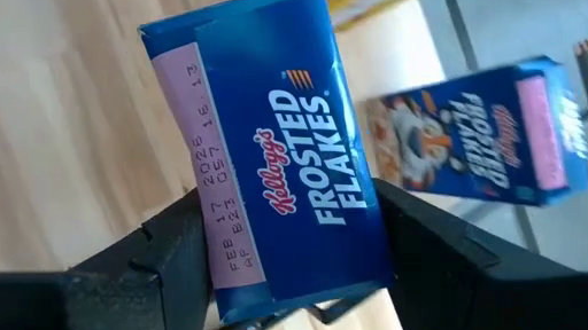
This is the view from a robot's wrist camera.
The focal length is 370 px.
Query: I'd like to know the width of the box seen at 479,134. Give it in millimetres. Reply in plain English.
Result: The breadth of the box seen at 479,134 is about 71 millimetres.
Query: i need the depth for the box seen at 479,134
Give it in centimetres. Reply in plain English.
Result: From where the picture was taken, the box seen at 479,134 is about 20.6 centimetres away.
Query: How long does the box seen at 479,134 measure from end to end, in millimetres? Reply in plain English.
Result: The longest measurement of the box seen at 479,134 is around 129 millimetres.
